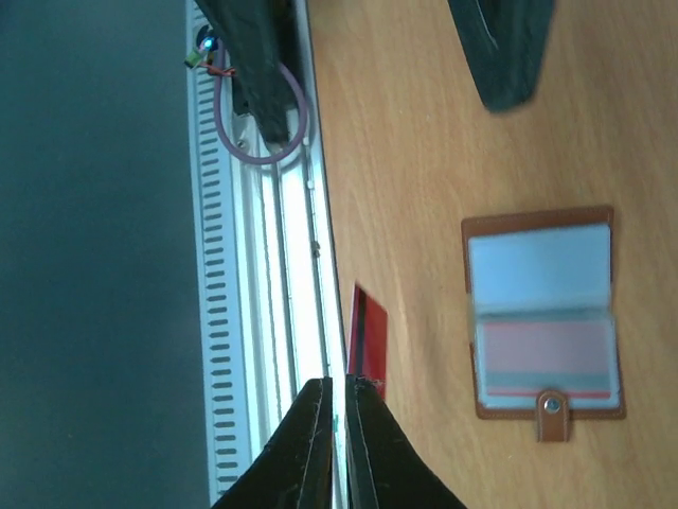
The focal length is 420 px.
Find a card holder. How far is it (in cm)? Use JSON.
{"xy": [537, 267], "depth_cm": 30.0}
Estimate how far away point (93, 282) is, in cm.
41.2
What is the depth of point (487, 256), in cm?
30.6
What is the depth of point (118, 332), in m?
0.40
